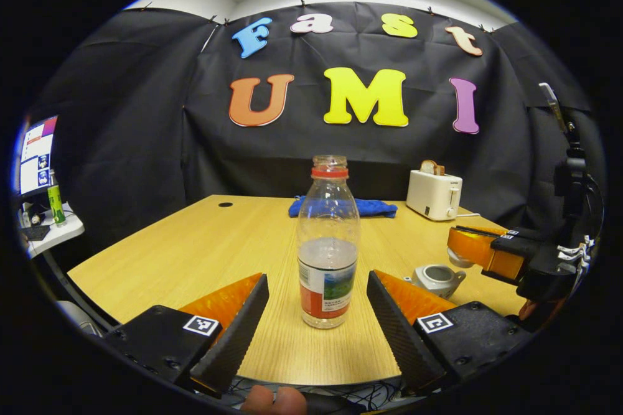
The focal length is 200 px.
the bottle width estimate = 5.4 cm.
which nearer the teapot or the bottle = The bottle.
